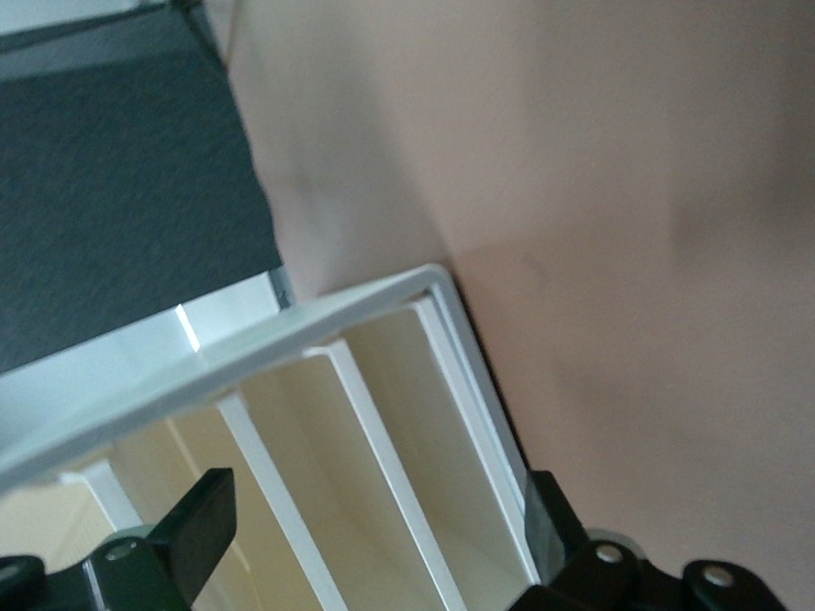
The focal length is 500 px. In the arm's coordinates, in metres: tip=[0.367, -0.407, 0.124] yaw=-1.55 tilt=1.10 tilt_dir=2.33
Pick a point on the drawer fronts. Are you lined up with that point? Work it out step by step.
Drawer fronts: pixel (382, 433)
Where the gripper would land if lowered straight down: (631, 333)
Offset right in the picture ~ -0.084 m
Offset up in the picture ~ -0.104 m
Picture right, in the arm's axes = (cos(yaw), sin(yaw)) = (cos(-1.55), sin(-1.55)) = (0.021, -1.000)
Picture up, in the arm's axes = (-sin(yaw), cos(yaw)) = (1.000, 0.021)
Move = offset right * picture right + offset up * picture up = -0.084 * (0.021, -1.000) + (-0.104) * (1.000, 0.021) = (-0.106, 0.082) m
Target = tip + move = (0.367, -0.407) + (-0.106, 0.082) = (0.261, -0.325) m
Distance to move = sqrt((-0.106)**2 + 0.082**2) = 0.134 m
Lined up (within 0.02 m)? 0.134 >= 0.02, so no
